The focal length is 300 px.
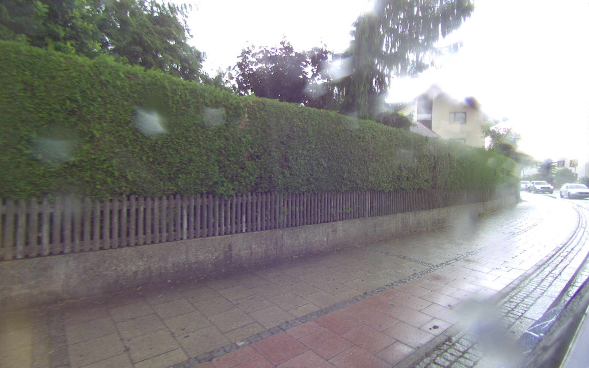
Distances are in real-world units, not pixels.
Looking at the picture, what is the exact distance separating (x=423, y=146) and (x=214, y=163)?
19.9 ft

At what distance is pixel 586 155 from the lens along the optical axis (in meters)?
56.2

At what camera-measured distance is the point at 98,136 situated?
332 centimetres

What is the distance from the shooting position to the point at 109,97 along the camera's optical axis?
3375 millimetres

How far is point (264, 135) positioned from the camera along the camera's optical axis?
15.5ft

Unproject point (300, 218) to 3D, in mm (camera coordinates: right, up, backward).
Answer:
(174, -643, -5317)

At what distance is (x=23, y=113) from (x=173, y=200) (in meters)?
1.68

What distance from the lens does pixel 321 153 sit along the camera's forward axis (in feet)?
18.0

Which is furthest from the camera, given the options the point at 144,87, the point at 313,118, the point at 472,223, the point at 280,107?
the point at 472,223

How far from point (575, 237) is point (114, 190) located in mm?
10039

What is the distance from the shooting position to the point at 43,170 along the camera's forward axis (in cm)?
305

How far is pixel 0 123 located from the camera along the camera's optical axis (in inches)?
111

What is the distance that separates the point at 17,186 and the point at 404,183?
7.02 metres

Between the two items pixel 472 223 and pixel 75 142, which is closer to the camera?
pixel 75 142

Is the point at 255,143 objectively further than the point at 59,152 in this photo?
Yes

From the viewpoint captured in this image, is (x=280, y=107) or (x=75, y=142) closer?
(x=75, y=142)

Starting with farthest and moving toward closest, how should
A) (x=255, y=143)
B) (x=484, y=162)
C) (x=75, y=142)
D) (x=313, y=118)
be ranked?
(x=484, y=162) → (x=313, y=118) → (x=255, y=143) → (x=75, y=142)

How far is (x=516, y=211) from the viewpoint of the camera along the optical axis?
43.7 feet

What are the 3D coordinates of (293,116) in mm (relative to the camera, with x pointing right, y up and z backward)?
(41, 1024, -5111)

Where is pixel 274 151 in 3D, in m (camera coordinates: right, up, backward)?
(-0.26, 0.44, -4.83)

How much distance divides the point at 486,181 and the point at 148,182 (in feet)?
41.9

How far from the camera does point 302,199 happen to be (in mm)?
5322

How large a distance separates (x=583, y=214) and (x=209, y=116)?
1628 centimetres
